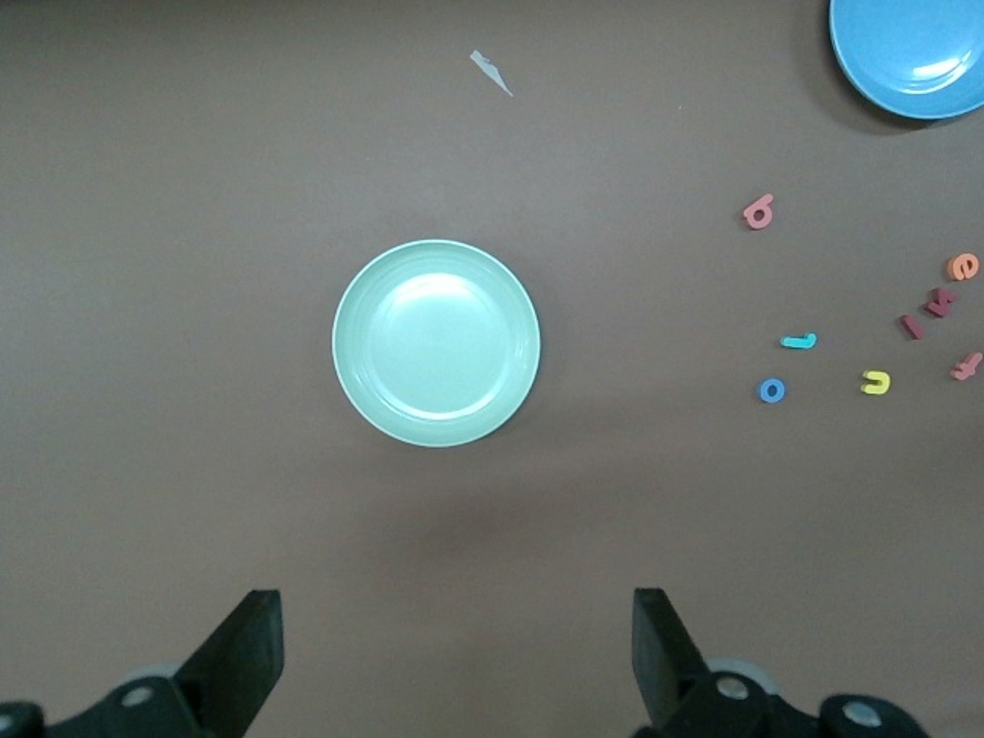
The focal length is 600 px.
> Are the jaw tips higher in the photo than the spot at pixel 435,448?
no
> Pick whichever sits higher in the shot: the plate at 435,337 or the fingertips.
the plate at 435,337
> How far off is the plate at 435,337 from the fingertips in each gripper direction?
left: 5.0 cm; up: 6.2 cm; forward: 42.9 cm
